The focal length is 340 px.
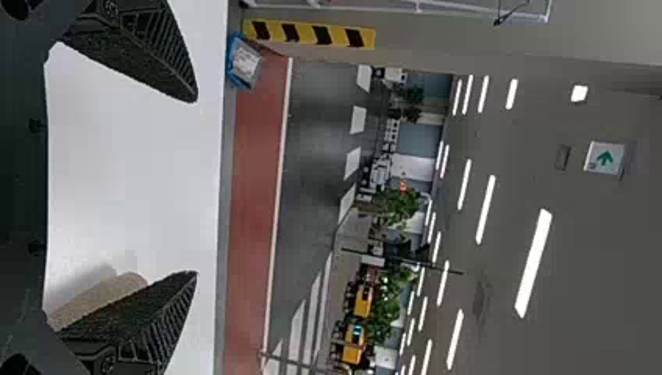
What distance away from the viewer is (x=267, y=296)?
3.486m

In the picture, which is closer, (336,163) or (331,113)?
(331,113)

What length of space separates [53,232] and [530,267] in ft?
14.155

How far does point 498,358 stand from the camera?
165.63 inches

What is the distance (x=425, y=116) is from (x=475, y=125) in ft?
17.572

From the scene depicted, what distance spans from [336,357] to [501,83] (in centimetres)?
663.7

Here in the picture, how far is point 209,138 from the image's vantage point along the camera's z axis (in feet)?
1.456

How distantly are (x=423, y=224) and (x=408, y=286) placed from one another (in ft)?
8.312

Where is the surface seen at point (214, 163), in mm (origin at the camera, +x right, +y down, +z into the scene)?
(-160, -31, 465)

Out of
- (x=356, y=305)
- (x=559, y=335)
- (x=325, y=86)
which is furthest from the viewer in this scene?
(x=356, y=305)

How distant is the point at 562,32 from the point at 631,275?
1.742m

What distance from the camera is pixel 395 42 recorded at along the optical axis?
5.982ft

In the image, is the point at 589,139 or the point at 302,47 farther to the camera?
the point at 589,139

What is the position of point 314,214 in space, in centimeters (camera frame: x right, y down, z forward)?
(-23.6, 40.8, 481.9)

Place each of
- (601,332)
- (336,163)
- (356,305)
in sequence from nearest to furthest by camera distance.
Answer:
(601,332) < (336,163) < (356,305)

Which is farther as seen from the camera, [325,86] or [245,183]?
[325,86]

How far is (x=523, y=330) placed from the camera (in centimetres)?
367.4

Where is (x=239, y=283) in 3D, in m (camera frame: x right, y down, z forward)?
(-0.761, 0.811, 2.808)

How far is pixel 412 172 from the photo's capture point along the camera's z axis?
542.67 inches

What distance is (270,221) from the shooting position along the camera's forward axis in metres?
3.238

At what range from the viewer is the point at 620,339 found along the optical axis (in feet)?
7.393

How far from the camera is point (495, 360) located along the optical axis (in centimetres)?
431.2

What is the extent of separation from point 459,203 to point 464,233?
1.089 meters
